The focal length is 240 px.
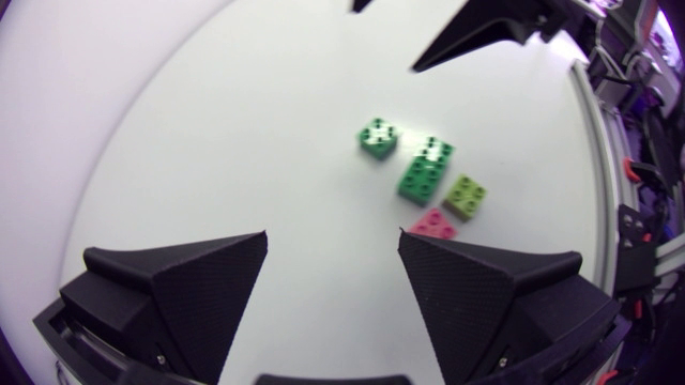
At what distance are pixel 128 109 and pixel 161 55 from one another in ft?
0.531

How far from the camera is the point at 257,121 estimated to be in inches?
11.52

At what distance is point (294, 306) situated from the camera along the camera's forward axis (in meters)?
0.190

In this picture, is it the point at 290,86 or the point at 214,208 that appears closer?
the point at 214,208

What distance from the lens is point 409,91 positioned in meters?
0.272

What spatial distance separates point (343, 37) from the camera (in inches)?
13.53

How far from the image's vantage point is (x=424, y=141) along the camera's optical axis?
9.36 inches

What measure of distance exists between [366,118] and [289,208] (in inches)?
5.04

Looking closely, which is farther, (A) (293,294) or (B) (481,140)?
(B) (481,140)

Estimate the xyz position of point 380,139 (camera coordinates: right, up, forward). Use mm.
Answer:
(48, 33, 230)

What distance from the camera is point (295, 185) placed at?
24.2cm

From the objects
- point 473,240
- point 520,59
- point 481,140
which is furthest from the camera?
point 520,59

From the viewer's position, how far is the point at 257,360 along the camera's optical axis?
16.9 centimetres

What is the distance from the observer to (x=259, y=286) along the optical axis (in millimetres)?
203

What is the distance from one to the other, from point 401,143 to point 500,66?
0.219m

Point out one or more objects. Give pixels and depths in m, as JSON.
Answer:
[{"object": "bricks", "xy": [425, 170], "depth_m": 0.211}]

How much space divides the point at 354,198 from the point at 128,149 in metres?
0.425

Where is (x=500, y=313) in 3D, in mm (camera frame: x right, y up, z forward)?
(43, -36, 43)
